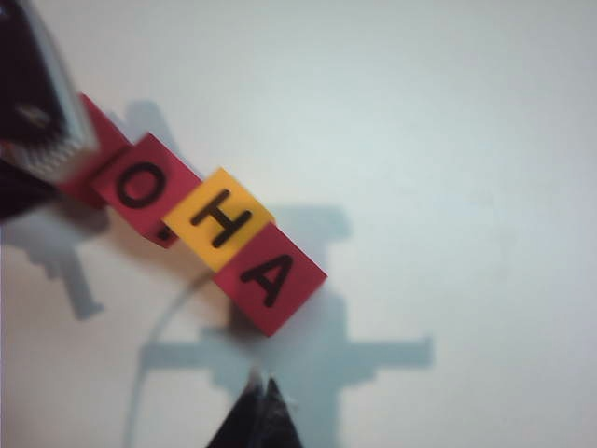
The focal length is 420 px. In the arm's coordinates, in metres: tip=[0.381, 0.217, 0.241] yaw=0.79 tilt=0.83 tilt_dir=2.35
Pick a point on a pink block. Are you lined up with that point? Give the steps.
Pink block: at (270, 277)
Where the gripper would land if it went straight down: (290, 358)
Error right in the image ≈ -0.012 m
Error up in the image ≈ 0.047 m
Image right, in the arm's axes = (cos(yaw), sin(yaw)) = (cos(0.79), sin(0.79)) = (0.704, 0.710)
Image up, in the arm's axes = (-sin(yaw), cos(yaw)) = (-0.710, 0.704)
Move = error right × image right + error up × image up = -0.012 × (0.704, 0.710) + 0.047 × (-0.710, 0.704) = (-0.042, 0.025) m
Target = tip + move = (0.381, 0.217) + (-0.042, 0.025) = (0.339, 0.242) m
Length of the move = √((-0.042)² + 0.025²) = 0.049 m
Lined up (within 0.02 m)? 0.049 ≥ 0.02, so no
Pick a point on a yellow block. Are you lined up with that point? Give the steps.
Yellow block: at (200, 229)
Where the gripper would land if it went straight down: (290, 358)
Error right in the image ≈ -0.057 m
Error up in the image ≈ 0.077 m
Image right, in the arm's axes = (cos(yaw), sin(yaw)) = (cos(0.79), sin(0.79)) = (0.704, 0.710)
Image up, in the arm's axes = (-sin(yaw), cos(yaw)) = (-0.710, 0.704)
Move = error right × image right + error up × image up = -0.057 × (0.704, 0.710) + 0.077 × (-0.710, 0.704) = (-0.095, 0.014) m
Target = tip + move = (0.381, 0.217) + (-0.095, 0.014) = (0.286, 0.231) m
Length of the move = √((-0.095)² + 0.014²) = 0.096 m
Lined up (within 0.02 m)? 0.096 ≥ 0.02, so no
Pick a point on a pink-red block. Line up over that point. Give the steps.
Pink-red block: at (113, 142)
Where the gripper would land if it went straight down: (290, 358)
Error right in the image ≈ -0.117 m
Error up in the image ≈ 0.134 m
Image right, in the arm's axes = (cos(yaw), sin(yaw)) = (cos(0.79), sin(0.79)) = (0.704, 0.710)
Image up, in the arm's axes = (-sin(yaw), cos(yaw)) = (-0.710, 0.704)
Move = error right × image right + error up × image up = -0.117 × (0.704, 0.710) + 0.134 × (-0.710, 0.704) = (-0.178, 0.011) m
Target = tip + move = (0.381, 0.217) + (-0.178, 0.011) = (0.203, 0.228) m
Length of the move = √((-0.178)² + 0.011²) = 0.178 m
Lined up before the move (within 0.02 m)? 0.178 ≥ 0.02, so no
